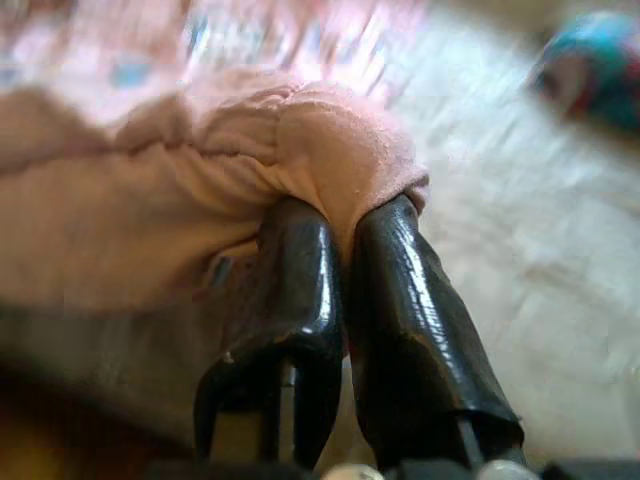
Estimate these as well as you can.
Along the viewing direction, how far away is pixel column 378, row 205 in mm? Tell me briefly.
Measured from the camera, pixel column 378, row 205 is 72 millimetres away.

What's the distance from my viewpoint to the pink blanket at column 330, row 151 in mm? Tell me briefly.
The camera is separated from the pink blanket at column 330, row 151 by 80 millimetres.

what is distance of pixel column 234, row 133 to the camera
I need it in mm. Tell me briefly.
The depth of pixel column 234, row 133 is 95 millimetres.

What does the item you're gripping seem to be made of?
Soft fabric

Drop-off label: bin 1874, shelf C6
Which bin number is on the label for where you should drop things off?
The label says bin 1874.

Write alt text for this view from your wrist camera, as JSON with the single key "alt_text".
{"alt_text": "Two shiny black gripper fingers pinching a fold of pink fabric above a pale, rumpled surface."}

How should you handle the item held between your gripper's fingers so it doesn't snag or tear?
Hold gently and lift slowly.

